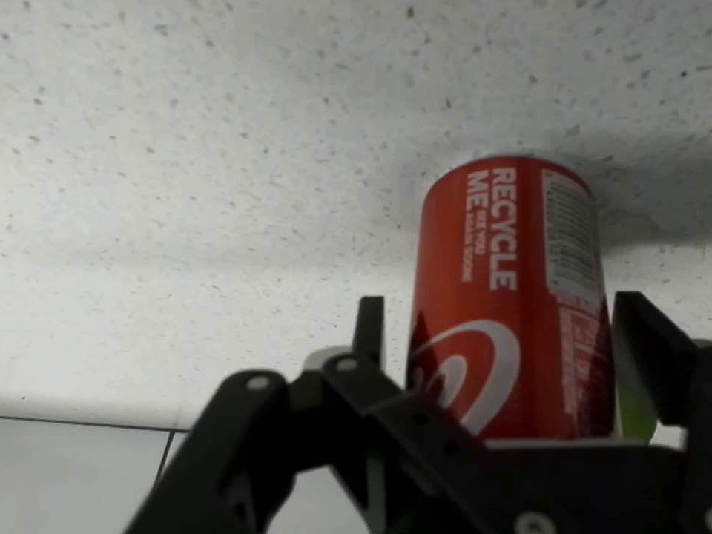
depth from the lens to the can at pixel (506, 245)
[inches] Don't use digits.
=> Six inches
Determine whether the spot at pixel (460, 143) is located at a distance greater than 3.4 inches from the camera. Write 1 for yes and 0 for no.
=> 1
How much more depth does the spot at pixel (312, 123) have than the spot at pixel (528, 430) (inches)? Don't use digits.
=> Two inches
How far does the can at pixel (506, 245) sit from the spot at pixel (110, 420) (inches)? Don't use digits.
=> Twenty inches
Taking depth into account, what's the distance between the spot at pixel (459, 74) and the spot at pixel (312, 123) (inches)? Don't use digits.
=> Two inches
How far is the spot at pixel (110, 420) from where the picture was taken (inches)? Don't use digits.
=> Twenty-one inches
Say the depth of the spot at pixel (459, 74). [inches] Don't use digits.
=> Six inches
